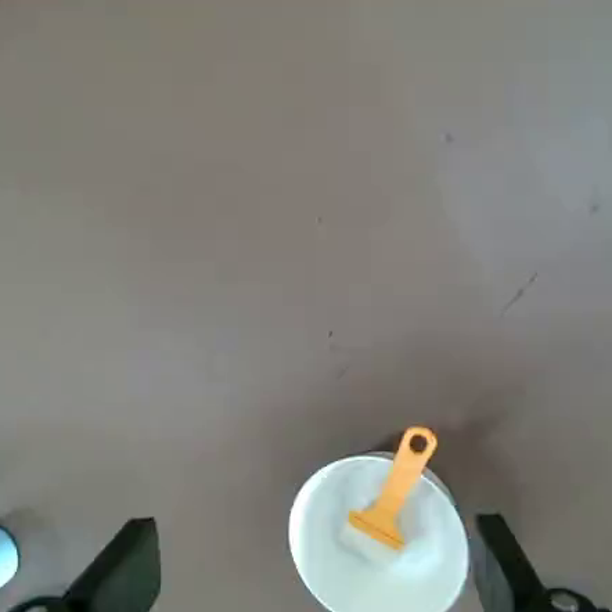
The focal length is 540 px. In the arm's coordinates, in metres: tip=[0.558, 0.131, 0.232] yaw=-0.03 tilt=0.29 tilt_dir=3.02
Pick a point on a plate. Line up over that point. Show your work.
Plate: at (421, 567)
Going straight down, the gripper lands at: (433, 380)
Gap right in the picture: about -0.004 m
Gap up in the picture: about -0.126 m
Picture right, in the arm's axes = (cos(yaw), sin(yaw)) = (cos(-0.03), sin(-0.03)) = (1.000, -0.030)
Picture up, in the arm's axes = (-sin(yaw), cos(yaw)) = (0.030, 1.000)
Move = gap right * picture right + gap up * picture up = -0.004 * (1.000, -0.030) + (-0.126) * (0.030, 1.000) = (-0.008, -0.126) m
Target = tip + move = (0.558, 0.131) + (-0.008, -0.126) = (0.550, 0.005) m
Length of the move = sqrt((-0.008)^2 + (-0.126)^2) = 0.126 m
Lined up before the move (within 0.02 m)? 0.126 >= 0.02, so no
